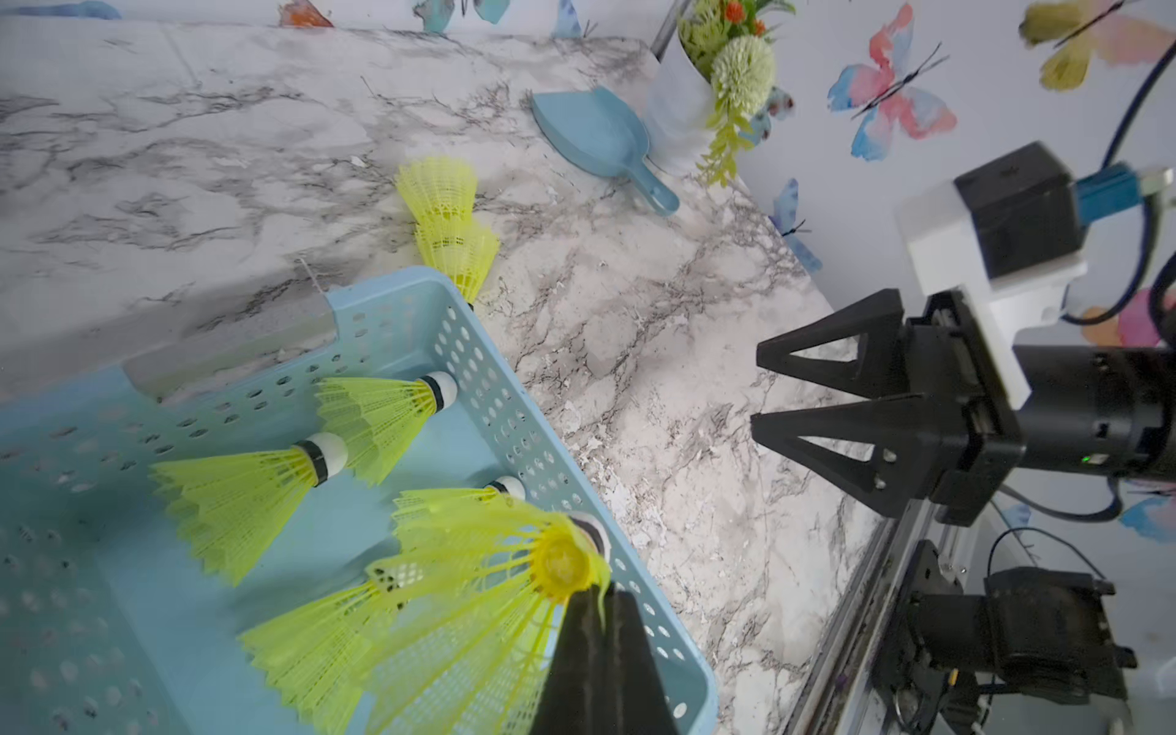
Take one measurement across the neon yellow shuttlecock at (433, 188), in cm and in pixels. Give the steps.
Physical size: about 5.9 cm
Edge pixels: (397, 190), (476, 187)
Apparent size = sqrt((476 - 397)^2 + (190 - 187)^2) = 79 px
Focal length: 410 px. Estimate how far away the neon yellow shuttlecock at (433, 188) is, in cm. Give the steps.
Depth = focal length * physical size / apparent size = 410 * 5.9 / 79 = 30.6 cm
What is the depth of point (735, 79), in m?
0.41
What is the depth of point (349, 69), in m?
0.38
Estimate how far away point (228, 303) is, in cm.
26.8
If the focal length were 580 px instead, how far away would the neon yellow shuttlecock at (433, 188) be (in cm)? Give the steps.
Depth = focal length * physical size / apparent size = 580 * 5.9 / 79 = 43.3 cm
